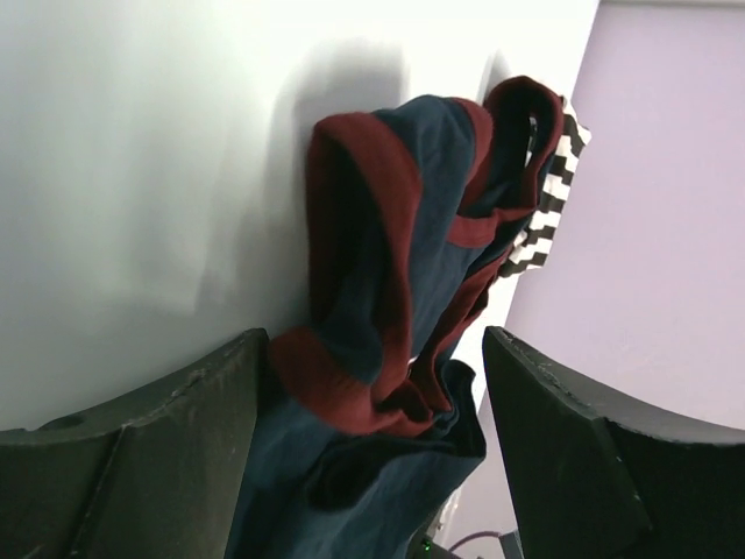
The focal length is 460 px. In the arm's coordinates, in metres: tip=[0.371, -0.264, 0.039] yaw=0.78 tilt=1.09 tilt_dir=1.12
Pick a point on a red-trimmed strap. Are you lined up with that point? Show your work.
Red-trimmed strap: pixel (361, 291)
Where the gripper would land if lowered vertically: (361, 328)
Error right in the image ~ 0.006 m
Error up in the image ~ 0.011 m
Image right, in the arm's axes = (cos(yaw), sin(yaw)) = (cos(0.78), sin(0.78)) = (0.711, 0.703)
Image up, in the arm's axes = (-sin(yaw), cos(yaw)) = (-0.703, 0.711)
Move = error right * image right + error up * image up = 0.006 * (0.711, 0.703) + 0.011 * (-0.703, 0.711) = (-0.003, 0.012) m
Target = tip + move = (0.371, -0.264) + (-0.003, 0.012) = (0.368, -0.252) m
Distance to move = sqrt((-0.003)**2 + 0.012**2) = 0.012 m
Lined up (within 0.02 m)? 0.012 < 0.02, so yes
